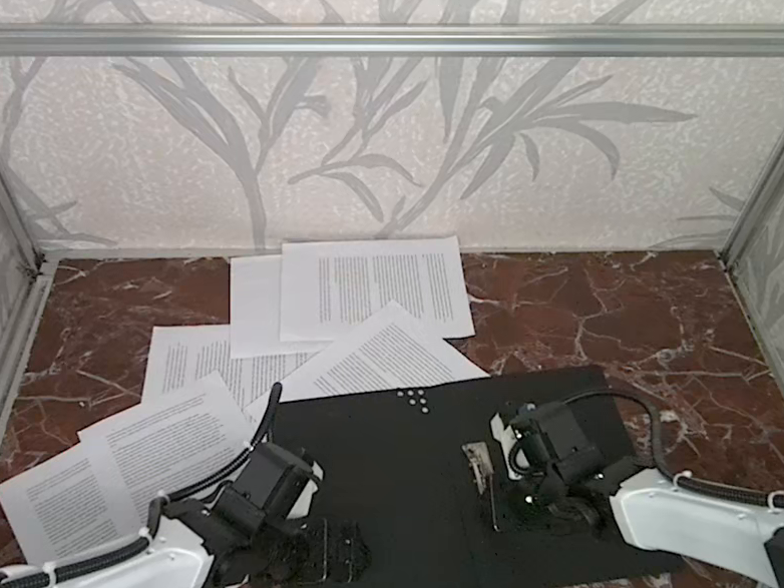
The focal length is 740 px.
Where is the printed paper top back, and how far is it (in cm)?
(330, 288), 119.1 cm
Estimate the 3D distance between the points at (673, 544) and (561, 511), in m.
0.118
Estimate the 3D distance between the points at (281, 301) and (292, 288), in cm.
3.5
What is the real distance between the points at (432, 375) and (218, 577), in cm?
52.1
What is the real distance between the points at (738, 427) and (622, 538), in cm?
47.9
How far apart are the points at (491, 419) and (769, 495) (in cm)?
38.7
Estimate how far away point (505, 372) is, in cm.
109.2
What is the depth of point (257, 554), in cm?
68.5
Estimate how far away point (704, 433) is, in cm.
102.5
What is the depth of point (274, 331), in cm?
112.7
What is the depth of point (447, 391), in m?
1.077
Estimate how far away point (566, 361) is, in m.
1.107
